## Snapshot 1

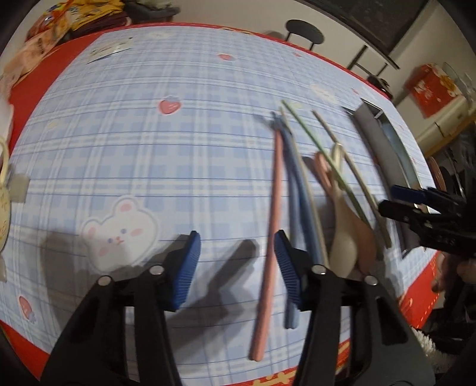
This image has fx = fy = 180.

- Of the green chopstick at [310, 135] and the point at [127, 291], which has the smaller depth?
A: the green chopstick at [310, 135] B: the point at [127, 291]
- B
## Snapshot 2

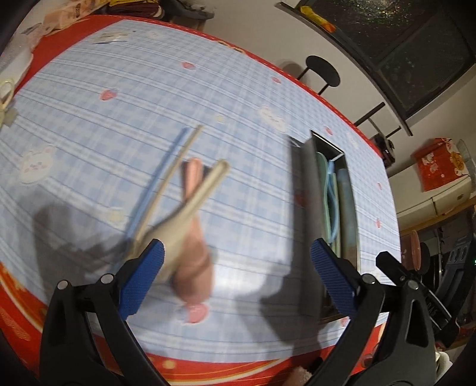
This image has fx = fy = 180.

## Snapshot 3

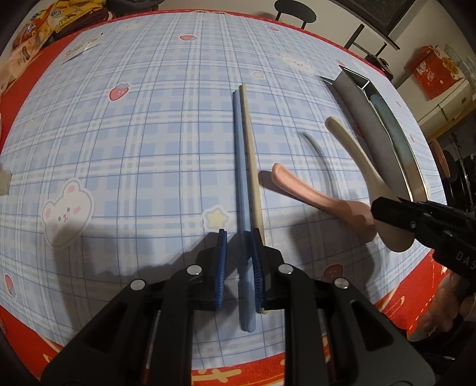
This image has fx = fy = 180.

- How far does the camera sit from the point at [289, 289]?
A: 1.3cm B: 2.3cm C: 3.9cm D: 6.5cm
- D
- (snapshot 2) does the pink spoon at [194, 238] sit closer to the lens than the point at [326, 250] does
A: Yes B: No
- B
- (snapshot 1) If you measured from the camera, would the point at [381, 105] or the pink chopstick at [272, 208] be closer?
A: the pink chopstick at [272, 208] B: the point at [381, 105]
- A
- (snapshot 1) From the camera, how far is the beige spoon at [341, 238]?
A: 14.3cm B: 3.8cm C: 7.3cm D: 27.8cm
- A
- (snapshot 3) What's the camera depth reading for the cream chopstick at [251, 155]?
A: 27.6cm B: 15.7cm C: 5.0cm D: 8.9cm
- B
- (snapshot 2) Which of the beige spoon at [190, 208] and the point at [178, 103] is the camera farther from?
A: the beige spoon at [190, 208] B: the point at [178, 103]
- B
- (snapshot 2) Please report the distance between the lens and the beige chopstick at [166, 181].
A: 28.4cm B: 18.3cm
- B
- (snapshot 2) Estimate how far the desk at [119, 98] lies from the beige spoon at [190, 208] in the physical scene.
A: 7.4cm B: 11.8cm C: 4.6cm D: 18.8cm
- D
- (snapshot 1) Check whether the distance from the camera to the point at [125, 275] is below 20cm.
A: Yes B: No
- A
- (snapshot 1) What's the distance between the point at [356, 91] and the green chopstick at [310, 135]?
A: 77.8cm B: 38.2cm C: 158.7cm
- B
